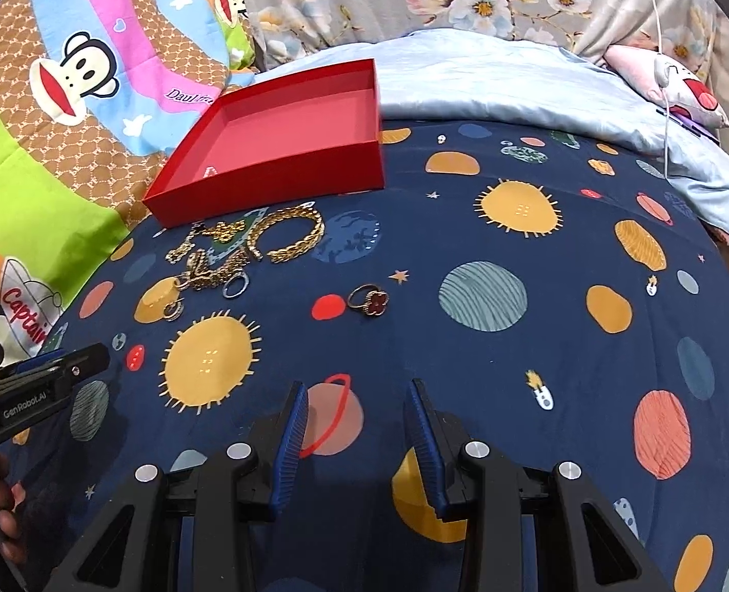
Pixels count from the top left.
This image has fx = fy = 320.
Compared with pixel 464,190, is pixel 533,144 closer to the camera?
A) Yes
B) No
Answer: B) No
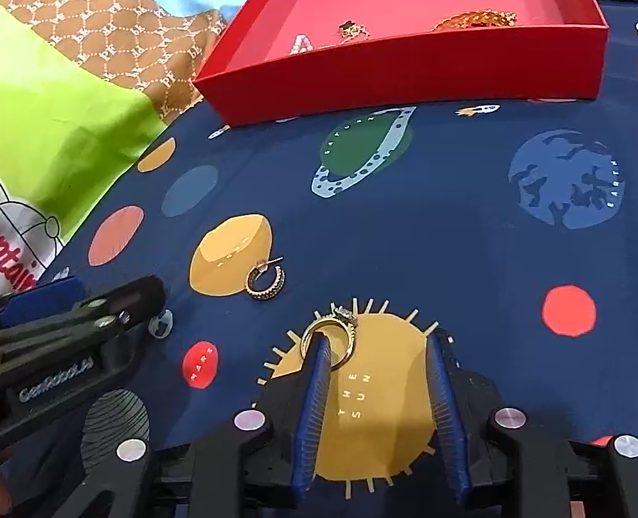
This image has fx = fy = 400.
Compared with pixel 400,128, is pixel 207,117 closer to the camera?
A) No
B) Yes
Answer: A) No
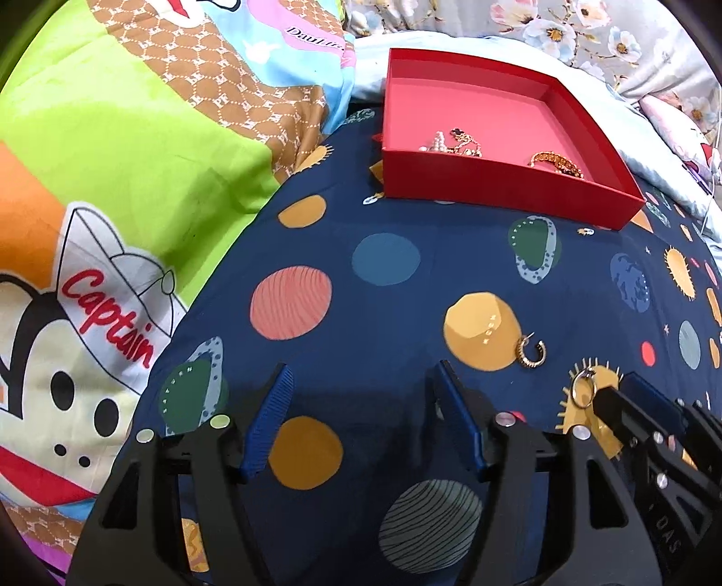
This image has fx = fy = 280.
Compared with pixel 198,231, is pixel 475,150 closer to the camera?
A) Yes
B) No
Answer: B) No
